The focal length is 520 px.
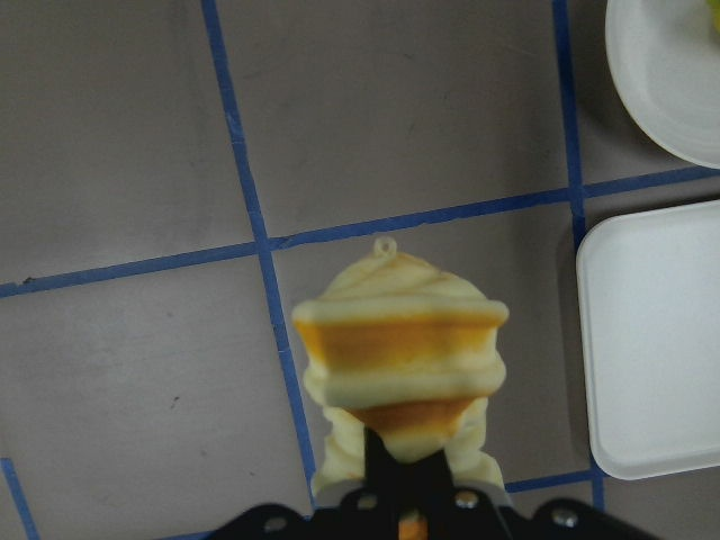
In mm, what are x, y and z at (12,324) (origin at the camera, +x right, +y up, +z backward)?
(-275, -45, -402)

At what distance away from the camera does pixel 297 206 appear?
38.7cm

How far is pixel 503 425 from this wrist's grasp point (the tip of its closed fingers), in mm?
299

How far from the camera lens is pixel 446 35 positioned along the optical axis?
36.3 centimetres

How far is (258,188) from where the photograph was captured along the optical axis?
0.383 metres

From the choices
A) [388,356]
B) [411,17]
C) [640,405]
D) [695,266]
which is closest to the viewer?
[388,356]

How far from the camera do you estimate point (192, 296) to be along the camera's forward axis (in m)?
0.400

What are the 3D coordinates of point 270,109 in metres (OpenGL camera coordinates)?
(-0.069, 0.112, -0.371)

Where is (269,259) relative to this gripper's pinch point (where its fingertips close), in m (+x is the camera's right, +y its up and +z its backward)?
(-0.085, 0.066, -0.236)

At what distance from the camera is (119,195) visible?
15.04 inches

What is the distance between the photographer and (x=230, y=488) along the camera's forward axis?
0.438 meters

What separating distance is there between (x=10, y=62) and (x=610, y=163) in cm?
43.5

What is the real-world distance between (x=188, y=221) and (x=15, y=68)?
6.16 inches

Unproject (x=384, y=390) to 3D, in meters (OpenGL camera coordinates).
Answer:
(0.004, -0.032, -0.134)

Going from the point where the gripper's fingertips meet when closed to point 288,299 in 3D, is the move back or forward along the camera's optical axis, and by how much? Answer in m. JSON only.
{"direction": "forward", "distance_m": 0.243}

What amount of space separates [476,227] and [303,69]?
170 millimetres

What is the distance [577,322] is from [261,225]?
0.847ft

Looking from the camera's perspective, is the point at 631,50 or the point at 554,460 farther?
the point at 554,460

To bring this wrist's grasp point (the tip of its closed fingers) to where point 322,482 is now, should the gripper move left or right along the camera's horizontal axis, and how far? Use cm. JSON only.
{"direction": "left", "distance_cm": 2.4}

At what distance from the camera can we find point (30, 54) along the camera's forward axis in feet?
1.178

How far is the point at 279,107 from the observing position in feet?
1.217

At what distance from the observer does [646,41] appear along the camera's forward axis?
1.186 feet

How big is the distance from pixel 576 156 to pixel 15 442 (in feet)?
1.638

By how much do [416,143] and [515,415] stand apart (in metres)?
0.235

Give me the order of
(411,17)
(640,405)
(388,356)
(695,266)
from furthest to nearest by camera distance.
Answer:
(640,405), (695,266), (411,17), (388,356)

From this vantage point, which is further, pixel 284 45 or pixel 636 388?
pixel 636 388

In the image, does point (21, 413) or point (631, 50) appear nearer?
point (631, 50)
